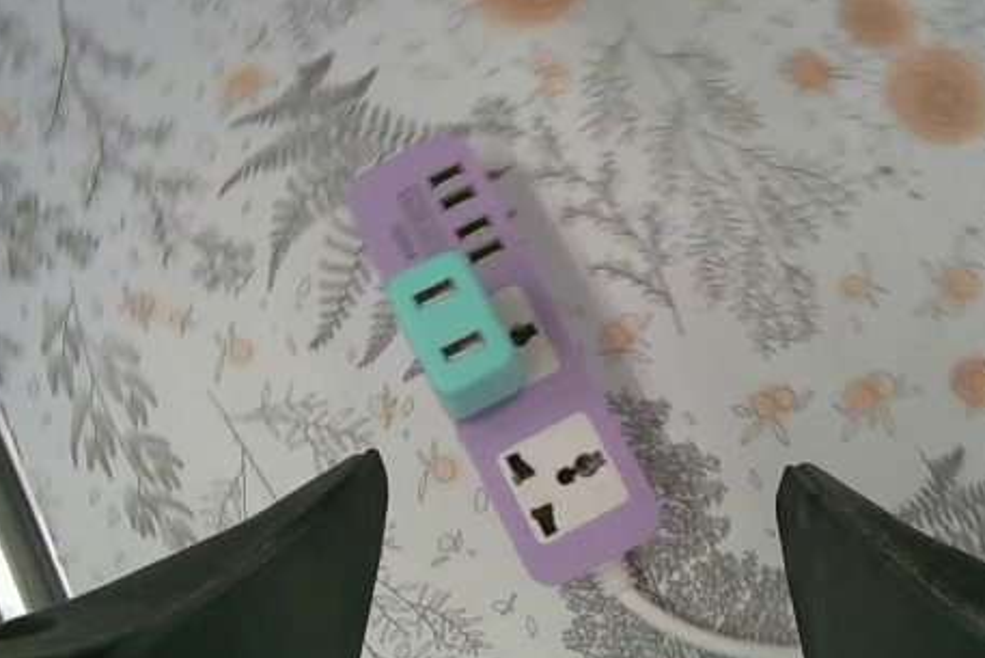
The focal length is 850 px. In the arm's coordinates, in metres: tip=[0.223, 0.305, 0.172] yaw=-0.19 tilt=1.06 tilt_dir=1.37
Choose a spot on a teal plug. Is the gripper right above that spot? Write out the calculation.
Teal plug: at (445, 313)
Spot straight below the gripper: (578, 506)
Error right in the image ≈ -0.038 m
Error up in the image ≈ 0.052 m
Image right, in the arm's axes = (cos(yaw), sin(yaw)) = (cos(-0.19), sin(-0.19)) = (0.982, -0.189)
Image up, in the arm's axes = (-sin(yaw), cos(yaw)) = (0.189, 0.982)
Move = error right × image right + error up × image up = -0.038 × (0.982, -0.189) + 0.052 × (0.189, 0.982) = (-0.027, 0.058) m
New position = tip + move = (0.223, 0.305) + (-0.027, 0.058) = (0.196, 0.363) m
Distance to move = √((-0.027)² + 0.058²) = 0.064 m
Lined up (within 0.02 m)? 0.064 ≥ 0.02, so no
